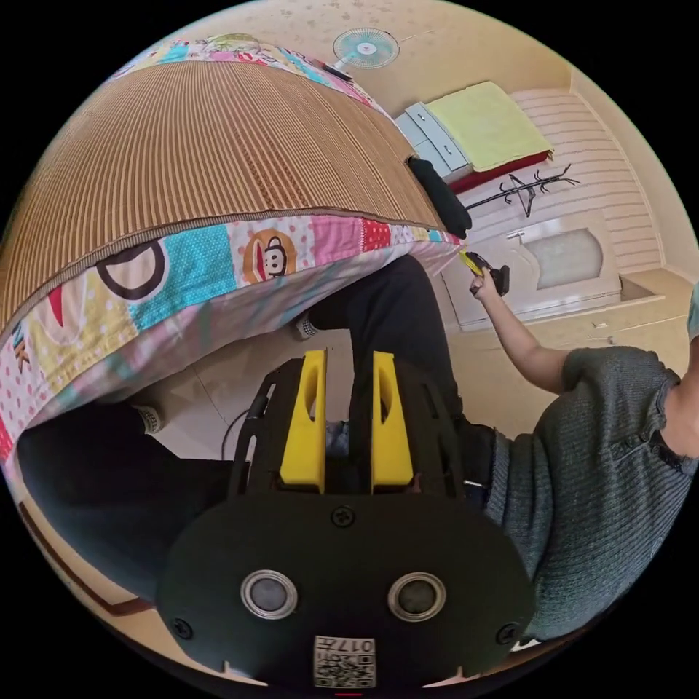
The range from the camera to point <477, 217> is 2.00 metres.
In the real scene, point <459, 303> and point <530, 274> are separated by 1.10 metres, point to point.
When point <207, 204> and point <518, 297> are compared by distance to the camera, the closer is point <207, 204>.
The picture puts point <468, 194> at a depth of 1.86 metres.
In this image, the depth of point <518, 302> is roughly 2.16 metres.
